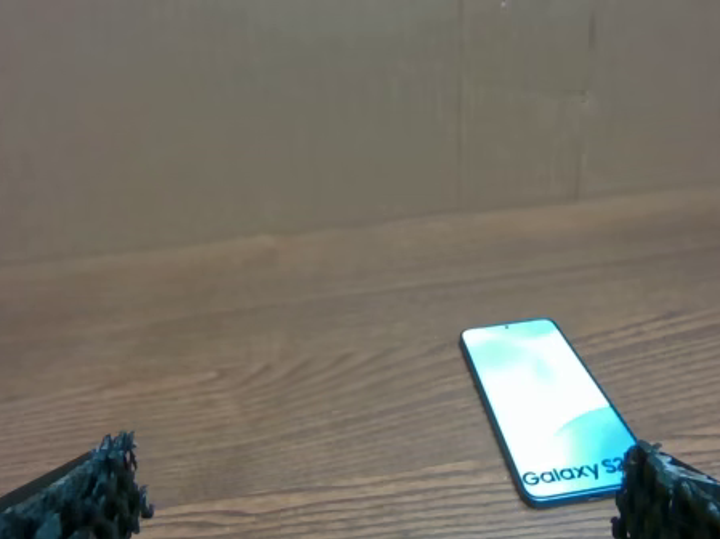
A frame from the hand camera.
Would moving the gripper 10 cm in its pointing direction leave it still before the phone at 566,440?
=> yes
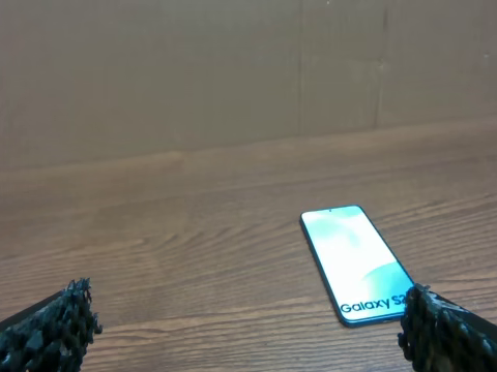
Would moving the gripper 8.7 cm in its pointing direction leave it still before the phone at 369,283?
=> yes
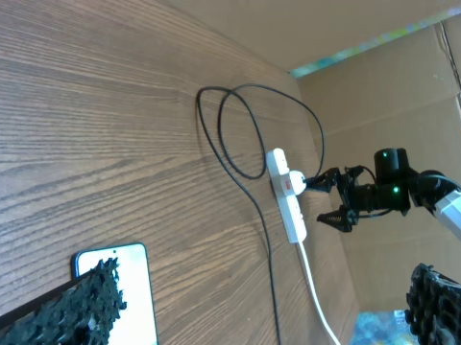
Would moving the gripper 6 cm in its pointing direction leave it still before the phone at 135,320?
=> yes
